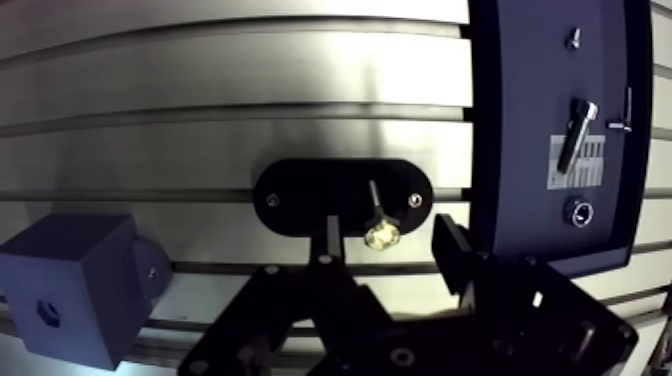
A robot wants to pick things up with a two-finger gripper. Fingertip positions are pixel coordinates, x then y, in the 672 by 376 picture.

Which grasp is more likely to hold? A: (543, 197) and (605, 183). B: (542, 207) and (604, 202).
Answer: B

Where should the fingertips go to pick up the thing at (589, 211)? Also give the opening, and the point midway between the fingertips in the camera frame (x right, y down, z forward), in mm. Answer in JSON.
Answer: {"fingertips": [[542, 216], [603, 204]], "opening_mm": 58, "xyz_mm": [173, 13, 221]}

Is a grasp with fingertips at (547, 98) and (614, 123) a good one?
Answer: Yes

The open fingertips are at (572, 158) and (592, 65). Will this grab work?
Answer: No

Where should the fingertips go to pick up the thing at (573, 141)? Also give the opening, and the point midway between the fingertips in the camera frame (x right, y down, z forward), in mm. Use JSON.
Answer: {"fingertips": [[557, 146], [580, 155]], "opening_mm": 22, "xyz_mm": [159, -26, 208]}

